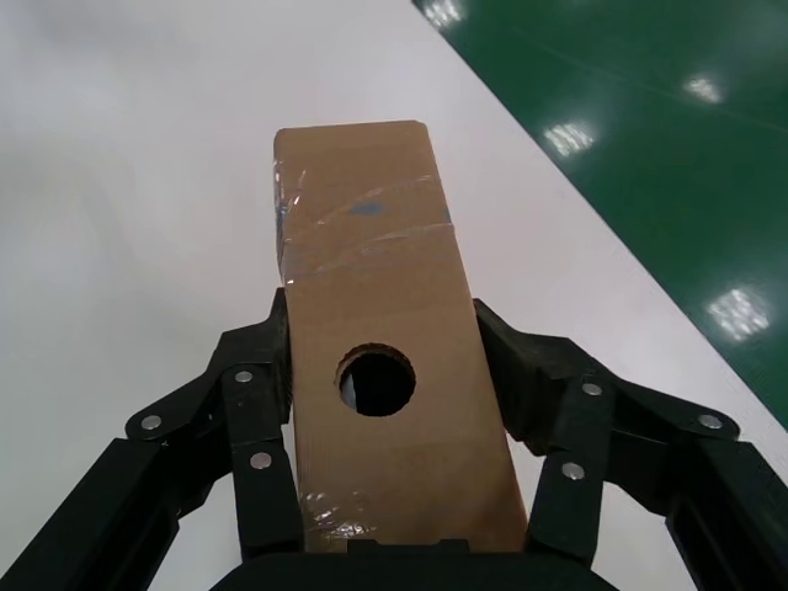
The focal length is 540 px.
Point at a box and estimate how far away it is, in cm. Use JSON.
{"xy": [379, 334], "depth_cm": 13.8}
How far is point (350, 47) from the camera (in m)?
0.568
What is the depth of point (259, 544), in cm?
7.6
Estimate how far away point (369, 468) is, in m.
0.122
